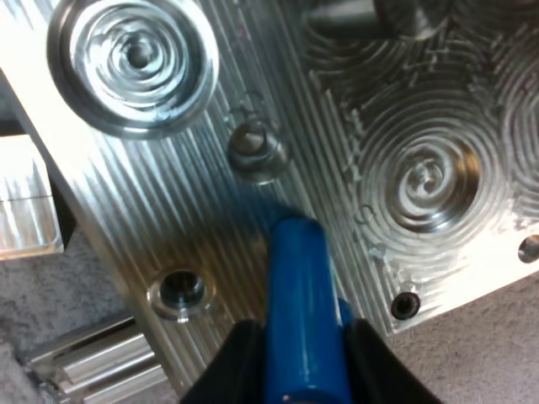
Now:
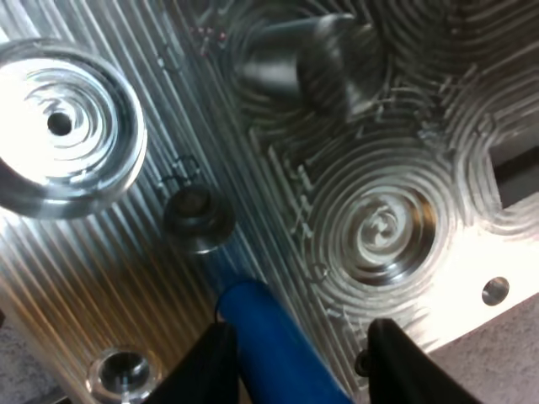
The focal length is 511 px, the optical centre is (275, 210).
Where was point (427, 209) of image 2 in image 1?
[472, 162]
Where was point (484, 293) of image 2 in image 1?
[520, 252]
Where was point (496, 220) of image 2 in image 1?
[537, 178]
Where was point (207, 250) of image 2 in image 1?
[264, 182]
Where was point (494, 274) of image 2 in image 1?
[531, 232]
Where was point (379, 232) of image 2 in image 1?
[423, 182]
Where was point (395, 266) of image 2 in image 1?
[437, 216]
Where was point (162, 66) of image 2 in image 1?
[236, 4]
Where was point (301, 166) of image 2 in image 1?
[354, 110]
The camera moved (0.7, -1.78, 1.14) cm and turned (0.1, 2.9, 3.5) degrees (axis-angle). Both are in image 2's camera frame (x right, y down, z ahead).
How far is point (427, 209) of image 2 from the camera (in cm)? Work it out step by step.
Same point in image 1: (472, 162)
Lens distortion: small
With the camera's turn undone = (472, 162) rotated by (-0.1, -2.9, -3.5) degrees = (440, 153)
Disparity in y = 153 - 209 = -56 px
Pixels from centre = 153 - 210 = -57 px
Depth = (focal length * move down - pixels from centre * move ahead) / disparity = (511 * (-1.78) - (-57) * 1.14) / (-56) = (-909.58 - (-64.98)) / (-56) = -844.6 / (-56) = 15.1 cm
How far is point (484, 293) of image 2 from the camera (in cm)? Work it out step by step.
Same point in image 1: (520, 252)
Lens distortion: small
With the camera's turn undone = (520, 252) rotated by (-0.1, -2.9, -3.5) degrees = (491, 238)
Disparity in y = 238 - 293 = -55 px
Pixels from centre = 238 - 210 = 28 px
Depth = (focal length * move down - pixels from centre * move ahead) / disparity = (511 * (-1.78) - 28 * 1.14) / (-55) = (-909.58 - 31.92) / (-55) = -941.5 / (-55) = 17.1 cm
